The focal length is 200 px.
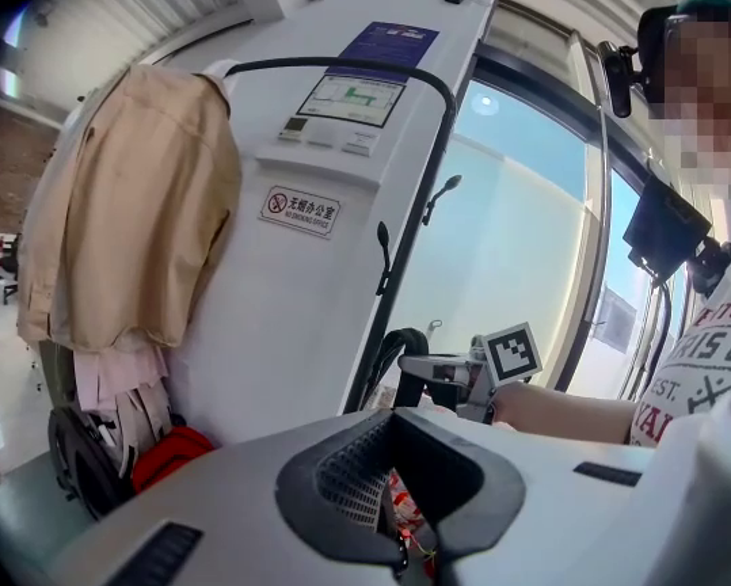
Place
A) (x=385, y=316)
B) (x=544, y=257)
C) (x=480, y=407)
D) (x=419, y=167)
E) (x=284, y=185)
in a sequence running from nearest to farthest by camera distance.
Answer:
1. (x=480, y=407)
2. (x=385, y=316)
3. (x=419, y=167)
4. (x=284, y=185)
5. (x=544, y=257)

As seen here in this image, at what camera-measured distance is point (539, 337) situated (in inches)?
31.35

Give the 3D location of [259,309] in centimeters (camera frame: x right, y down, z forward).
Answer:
(-33.2, 4.9, 61.5)

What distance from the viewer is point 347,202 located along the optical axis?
58.8cm

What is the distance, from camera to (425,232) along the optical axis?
34.27 inches

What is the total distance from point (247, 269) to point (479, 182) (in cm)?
104.6

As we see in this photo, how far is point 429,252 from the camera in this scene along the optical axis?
87.0cm

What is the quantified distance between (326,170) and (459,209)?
0.62 meters

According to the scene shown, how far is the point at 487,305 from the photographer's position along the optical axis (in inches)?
33.08

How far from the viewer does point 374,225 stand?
1.779 feet

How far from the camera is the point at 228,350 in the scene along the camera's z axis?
0.63m

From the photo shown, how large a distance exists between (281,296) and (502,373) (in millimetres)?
588

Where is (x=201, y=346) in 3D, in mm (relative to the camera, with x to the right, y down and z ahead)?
(-604, 182, 643)

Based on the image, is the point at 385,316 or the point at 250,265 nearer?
the point at 385,316

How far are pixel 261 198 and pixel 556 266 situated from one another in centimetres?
132.8

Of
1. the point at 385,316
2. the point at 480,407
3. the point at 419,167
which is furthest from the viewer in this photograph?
the point at 419,167

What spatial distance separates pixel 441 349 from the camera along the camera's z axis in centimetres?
86.9

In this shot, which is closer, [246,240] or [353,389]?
[353,389]

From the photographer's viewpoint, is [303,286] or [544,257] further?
[544,257]

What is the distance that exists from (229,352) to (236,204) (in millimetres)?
493

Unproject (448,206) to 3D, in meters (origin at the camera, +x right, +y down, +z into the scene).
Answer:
(0.369, -0.402, 0.859)

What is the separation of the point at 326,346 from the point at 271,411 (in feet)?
1.06

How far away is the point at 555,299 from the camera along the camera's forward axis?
78.5 cm
